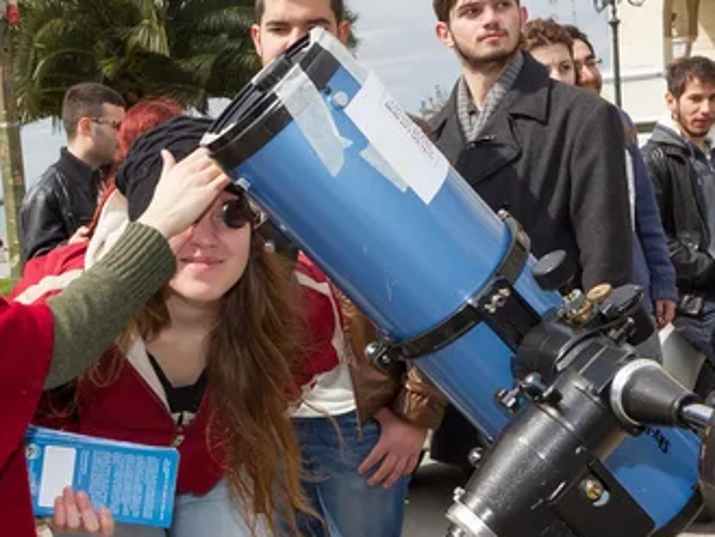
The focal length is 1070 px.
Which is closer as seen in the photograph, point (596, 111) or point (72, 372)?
point (72, 372)

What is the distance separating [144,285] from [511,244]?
0.58 meters

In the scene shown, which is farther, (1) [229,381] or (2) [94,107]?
(2) [94,107]

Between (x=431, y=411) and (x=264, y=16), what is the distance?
1218 millimetres

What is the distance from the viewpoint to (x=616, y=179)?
2829 millimetres

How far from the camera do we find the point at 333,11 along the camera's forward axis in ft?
9.92

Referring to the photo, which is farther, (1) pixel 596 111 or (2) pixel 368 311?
(1) pixel 596 111

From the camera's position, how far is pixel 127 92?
47.8 ft

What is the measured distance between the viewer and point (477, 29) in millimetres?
2958

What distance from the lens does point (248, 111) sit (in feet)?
5.10

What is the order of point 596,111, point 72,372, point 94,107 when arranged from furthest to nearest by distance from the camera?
point 94,107 → point 596,111 → point 72,372

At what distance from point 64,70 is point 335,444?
12784mm

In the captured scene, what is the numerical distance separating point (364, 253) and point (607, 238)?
1.37 m

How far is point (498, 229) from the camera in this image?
1707 millimetres

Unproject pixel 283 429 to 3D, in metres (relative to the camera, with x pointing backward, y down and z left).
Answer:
(-2.17, 0.33, 0.15)

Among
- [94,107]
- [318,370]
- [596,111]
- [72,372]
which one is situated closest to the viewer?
[72,372]

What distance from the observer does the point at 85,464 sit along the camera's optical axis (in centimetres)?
178

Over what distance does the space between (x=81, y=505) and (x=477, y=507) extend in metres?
0.70

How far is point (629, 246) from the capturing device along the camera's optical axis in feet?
9.27

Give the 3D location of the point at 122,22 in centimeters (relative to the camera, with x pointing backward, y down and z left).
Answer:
(-1417, -326, 312)

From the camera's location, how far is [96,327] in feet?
5.23

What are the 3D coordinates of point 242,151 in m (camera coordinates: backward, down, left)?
(-1.53, -0.17, 0.16)

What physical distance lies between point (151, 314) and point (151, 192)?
25cm
